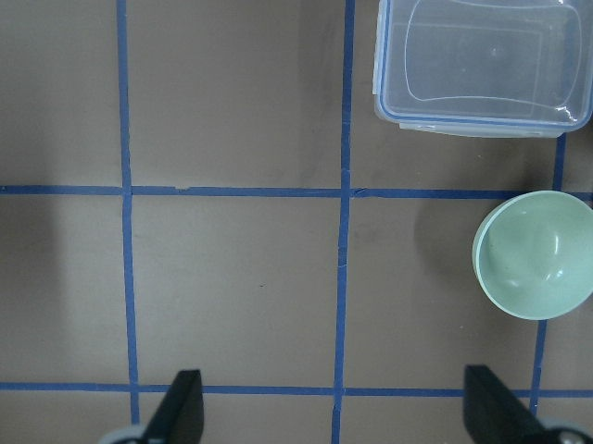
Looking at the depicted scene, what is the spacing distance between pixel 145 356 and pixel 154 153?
240 millimetres

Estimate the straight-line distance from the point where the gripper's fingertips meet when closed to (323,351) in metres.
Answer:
0.363

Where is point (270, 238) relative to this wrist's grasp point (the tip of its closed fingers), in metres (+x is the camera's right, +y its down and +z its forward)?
(-0.044, -0.039, 0.330)

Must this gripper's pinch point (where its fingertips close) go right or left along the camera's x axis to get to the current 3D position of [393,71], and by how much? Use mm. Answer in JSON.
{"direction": "right", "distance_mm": 81}

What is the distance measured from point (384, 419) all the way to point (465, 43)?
0.436 metres

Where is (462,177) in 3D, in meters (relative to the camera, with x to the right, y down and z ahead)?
(0.183, -0.050, 0.480)

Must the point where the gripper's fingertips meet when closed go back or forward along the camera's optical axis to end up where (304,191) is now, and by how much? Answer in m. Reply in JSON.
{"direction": "forward", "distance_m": 0.322}

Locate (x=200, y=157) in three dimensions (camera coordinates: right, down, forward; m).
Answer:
(-0.108, -0.071, 0.476)

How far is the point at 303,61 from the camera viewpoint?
46.2cm

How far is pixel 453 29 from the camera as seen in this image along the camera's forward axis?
1.429 feet

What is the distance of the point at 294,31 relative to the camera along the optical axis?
0.458 meters

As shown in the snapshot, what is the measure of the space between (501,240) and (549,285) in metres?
0.072

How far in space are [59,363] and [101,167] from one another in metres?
0.241

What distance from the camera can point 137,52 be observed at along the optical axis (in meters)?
0.460

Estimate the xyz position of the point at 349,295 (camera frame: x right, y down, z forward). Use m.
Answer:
(0.059, 0.085, 0.500)

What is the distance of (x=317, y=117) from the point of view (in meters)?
0.471

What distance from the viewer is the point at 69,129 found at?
0.471 m

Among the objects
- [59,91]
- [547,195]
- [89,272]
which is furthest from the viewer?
[89,272]

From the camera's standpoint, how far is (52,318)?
1.656 ft

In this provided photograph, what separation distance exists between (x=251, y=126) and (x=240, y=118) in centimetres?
1.4

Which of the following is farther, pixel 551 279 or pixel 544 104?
pixel 551 279

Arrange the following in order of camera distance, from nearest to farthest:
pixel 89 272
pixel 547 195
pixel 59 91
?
pixel 547 195
pixel 59 91
pixel 89 272

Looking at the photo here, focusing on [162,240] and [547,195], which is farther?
[162,240]

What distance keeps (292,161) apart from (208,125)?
9.9cm

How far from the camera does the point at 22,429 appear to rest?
0.526m

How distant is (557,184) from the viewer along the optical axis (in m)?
0.481

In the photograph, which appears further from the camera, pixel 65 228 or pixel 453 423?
pixel 453 423
